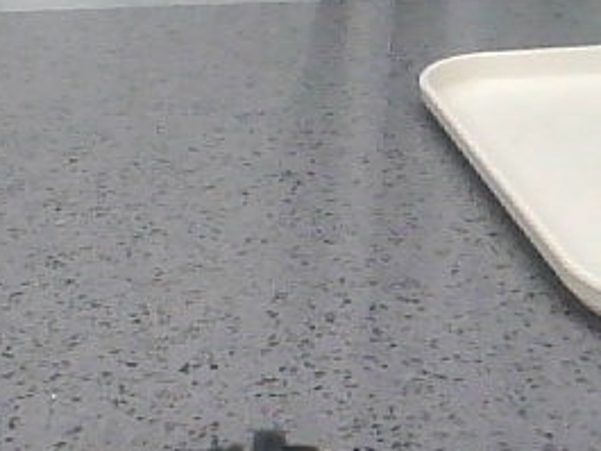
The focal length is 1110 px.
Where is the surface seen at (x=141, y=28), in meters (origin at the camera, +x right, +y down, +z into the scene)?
(-0.079, -0.098, 0.556)

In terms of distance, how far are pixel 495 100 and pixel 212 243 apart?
0.530 ft

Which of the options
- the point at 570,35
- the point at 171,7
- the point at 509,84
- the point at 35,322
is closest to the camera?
the point at 35,322

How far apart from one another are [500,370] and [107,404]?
9.5 centimetres

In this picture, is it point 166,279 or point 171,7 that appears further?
point 171,7

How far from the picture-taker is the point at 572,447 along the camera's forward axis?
24.4cm

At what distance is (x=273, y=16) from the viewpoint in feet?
1.893

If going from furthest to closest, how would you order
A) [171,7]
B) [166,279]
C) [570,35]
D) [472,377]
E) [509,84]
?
[171,7]
[570,35]
[509,84]
[166,279]
[472,377]

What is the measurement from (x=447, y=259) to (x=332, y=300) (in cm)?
4.2

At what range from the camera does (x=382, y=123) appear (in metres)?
0.431

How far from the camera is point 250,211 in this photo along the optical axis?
0.357 metres

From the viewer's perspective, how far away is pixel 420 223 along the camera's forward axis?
0.350 metres

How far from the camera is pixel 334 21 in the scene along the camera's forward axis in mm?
568

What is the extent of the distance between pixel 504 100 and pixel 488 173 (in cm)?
10.1

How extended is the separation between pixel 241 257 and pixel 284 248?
0.014 meters

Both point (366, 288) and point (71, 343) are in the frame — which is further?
point (366, 288)

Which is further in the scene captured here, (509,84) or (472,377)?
(509,84)

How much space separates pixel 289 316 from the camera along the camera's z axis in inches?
11.62

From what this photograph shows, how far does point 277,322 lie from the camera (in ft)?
0.960

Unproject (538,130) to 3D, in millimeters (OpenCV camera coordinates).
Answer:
(88, -35, 419)

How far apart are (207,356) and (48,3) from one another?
36.8 cm

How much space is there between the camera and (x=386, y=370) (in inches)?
10.68

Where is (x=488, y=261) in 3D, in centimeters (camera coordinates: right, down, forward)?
(5.4, 1.1, 32.5)
